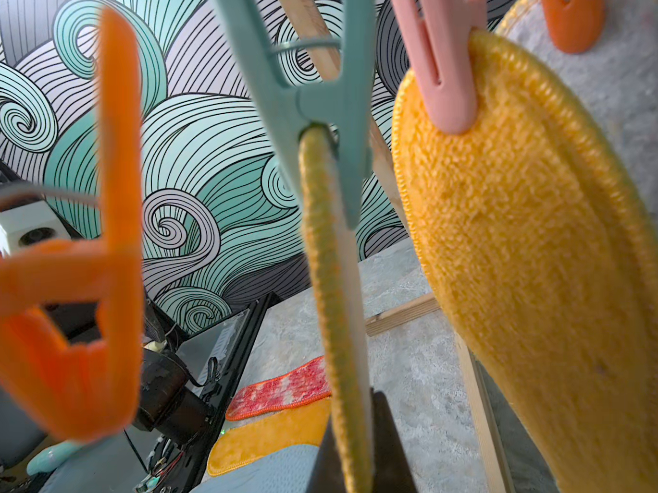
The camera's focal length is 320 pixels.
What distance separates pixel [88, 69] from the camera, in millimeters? 641
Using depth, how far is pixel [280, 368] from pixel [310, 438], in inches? 7
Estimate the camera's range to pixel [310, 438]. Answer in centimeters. 41
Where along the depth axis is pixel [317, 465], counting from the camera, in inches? 3
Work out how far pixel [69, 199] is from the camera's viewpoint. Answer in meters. 0.79
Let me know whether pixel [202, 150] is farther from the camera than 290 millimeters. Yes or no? Yes
